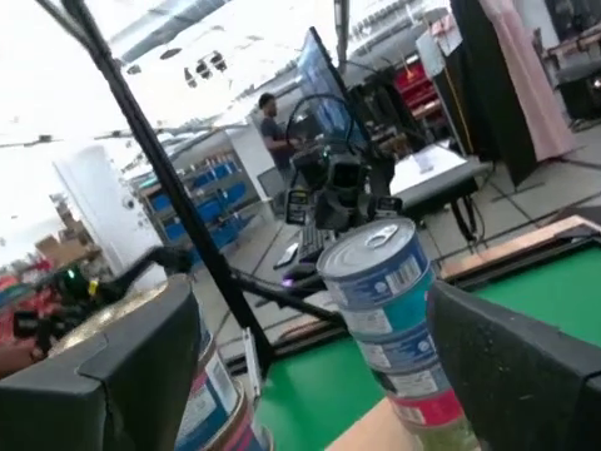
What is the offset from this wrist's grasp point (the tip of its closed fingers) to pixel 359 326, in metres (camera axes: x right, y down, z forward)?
(0.043, 0.063, 0.224)

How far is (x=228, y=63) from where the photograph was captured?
488.0cm

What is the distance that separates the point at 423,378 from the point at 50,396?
33.1 cm

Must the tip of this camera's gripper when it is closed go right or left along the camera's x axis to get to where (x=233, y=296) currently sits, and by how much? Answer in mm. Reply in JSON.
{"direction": "left", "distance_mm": 160}

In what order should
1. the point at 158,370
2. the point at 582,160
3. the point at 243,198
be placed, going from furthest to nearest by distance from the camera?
1. the point at 243,198
2. the point at 582,160
3. the point at 158,370

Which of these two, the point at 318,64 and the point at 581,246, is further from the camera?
the point at 318,64

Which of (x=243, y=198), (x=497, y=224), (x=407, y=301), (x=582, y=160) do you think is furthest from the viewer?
(x=243, y=198)

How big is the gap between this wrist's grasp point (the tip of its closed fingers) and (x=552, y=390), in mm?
56

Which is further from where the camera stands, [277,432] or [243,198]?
[243,198]

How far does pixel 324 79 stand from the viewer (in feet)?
3.831

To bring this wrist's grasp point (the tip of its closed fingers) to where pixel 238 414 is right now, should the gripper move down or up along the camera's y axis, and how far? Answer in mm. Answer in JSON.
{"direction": "down", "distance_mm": 96}

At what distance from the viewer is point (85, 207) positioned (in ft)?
14.485

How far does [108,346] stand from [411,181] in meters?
1.272

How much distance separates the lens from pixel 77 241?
14.258 ft

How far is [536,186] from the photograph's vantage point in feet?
11.065

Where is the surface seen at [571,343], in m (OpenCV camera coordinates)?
(0.047, 0.021, 0.072)

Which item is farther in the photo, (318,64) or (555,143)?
(555,143)

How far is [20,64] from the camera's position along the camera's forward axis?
3.472 meters

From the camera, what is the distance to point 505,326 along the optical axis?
79 millimetres

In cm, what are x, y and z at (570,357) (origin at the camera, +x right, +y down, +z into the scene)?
(4.3, 2.1, 6.7)

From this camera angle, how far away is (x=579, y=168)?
3.316m

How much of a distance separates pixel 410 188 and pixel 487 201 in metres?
2.659

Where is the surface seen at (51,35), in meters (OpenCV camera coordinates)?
(-2.159, -1.647, 3.386)

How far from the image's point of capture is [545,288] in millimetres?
745

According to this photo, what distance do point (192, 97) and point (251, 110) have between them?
0.800 m

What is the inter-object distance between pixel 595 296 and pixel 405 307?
1.729ft

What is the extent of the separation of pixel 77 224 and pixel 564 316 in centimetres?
476.8
